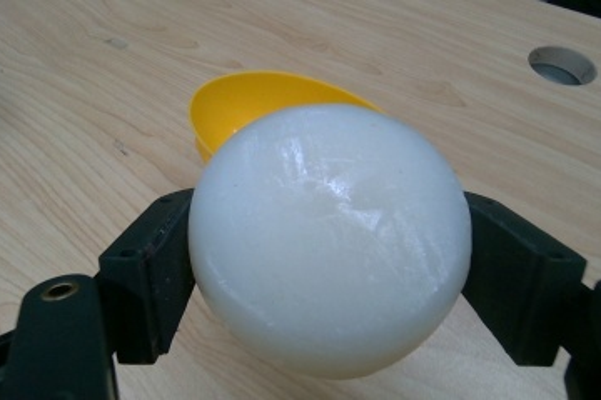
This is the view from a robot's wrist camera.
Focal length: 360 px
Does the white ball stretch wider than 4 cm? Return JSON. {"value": true}
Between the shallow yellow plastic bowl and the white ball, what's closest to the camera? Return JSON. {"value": "white ball"}
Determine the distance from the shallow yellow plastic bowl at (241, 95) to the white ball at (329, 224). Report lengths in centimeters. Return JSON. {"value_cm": 15.5}
